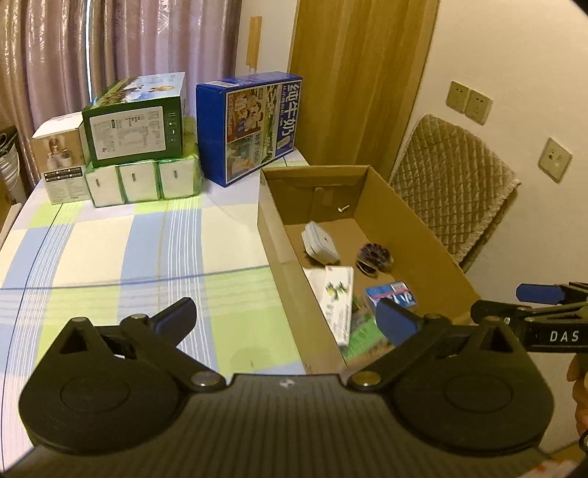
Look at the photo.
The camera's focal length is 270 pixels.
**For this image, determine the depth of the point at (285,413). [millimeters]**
49 millimeters

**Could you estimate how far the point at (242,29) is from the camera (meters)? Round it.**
1.04 meters

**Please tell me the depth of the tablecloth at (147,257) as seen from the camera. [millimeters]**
436 millimeters

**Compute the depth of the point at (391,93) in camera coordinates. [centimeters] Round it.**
81 centimeters

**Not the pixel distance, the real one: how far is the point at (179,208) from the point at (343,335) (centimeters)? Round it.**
42 centimeters

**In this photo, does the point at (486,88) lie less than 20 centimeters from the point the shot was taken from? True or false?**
false

